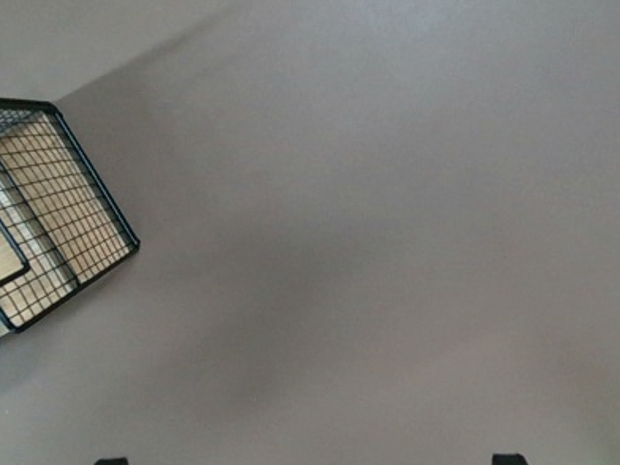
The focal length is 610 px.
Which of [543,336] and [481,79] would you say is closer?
[481,79]

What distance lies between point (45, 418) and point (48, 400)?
0.068 ft

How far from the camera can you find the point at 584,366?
0.62m

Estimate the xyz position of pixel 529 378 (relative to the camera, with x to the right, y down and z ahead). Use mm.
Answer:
(230, 154, 625)

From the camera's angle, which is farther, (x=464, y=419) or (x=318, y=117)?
(x=464, y=419)

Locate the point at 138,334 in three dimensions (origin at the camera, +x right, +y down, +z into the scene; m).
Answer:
(-0.172, 0.103, 0.629)

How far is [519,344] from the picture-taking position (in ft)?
2.03

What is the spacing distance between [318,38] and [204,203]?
0.19 m

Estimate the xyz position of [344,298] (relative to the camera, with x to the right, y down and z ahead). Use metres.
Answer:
(0.035, 0.066, 0.614)

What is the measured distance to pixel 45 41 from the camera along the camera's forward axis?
575 millimetres

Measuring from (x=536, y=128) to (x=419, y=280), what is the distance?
0.18 metres

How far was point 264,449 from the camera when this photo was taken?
2.135 ft

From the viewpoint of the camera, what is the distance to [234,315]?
2.040ft

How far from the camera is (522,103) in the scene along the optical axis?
56.8 cm

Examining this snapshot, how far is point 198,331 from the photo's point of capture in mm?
627

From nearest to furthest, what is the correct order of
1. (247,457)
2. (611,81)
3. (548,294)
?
(611,81) < (548,294) < (247,457)

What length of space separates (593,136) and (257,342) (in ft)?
1.28

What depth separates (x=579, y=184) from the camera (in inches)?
22.89

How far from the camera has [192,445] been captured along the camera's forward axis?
0.65 meters

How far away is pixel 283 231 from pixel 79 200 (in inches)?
7.29

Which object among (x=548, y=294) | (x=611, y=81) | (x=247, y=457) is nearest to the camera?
(x=611, y=81)

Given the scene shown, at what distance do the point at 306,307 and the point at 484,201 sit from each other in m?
0.21
